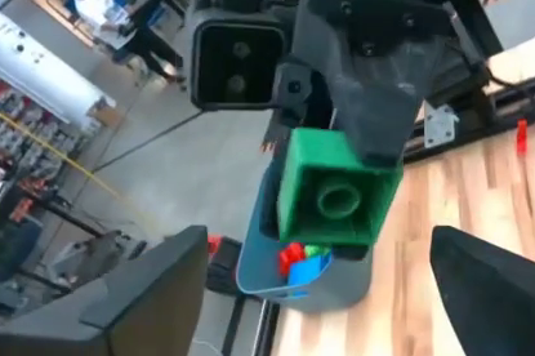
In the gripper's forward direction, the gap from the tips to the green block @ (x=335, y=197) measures 0.024m.
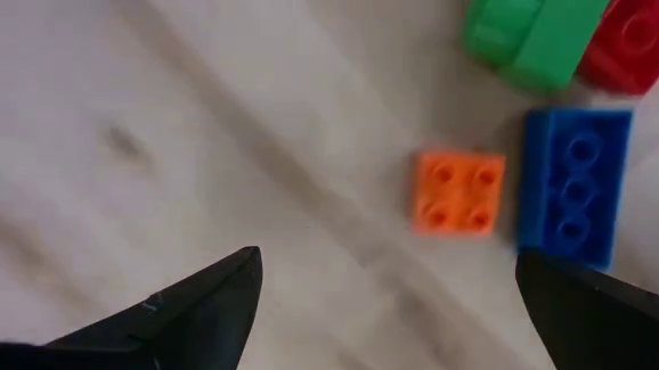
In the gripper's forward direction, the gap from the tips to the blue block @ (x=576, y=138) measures 0.042m.
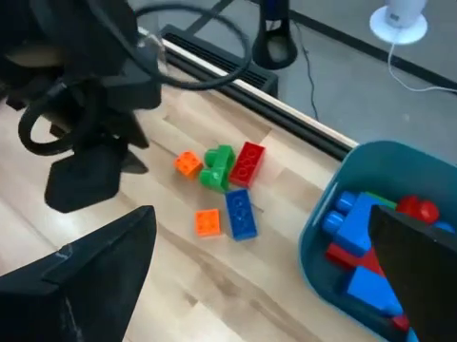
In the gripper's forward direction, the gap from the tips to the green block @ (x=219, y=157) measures 0.324m.
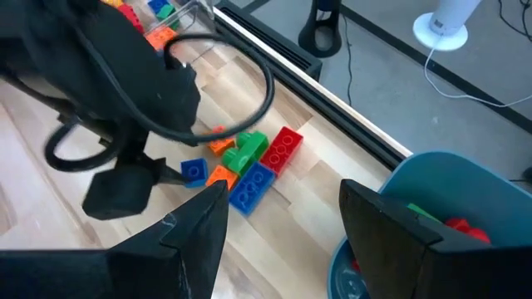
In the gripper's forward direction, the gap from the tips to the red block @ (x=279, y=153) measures 0.238m.
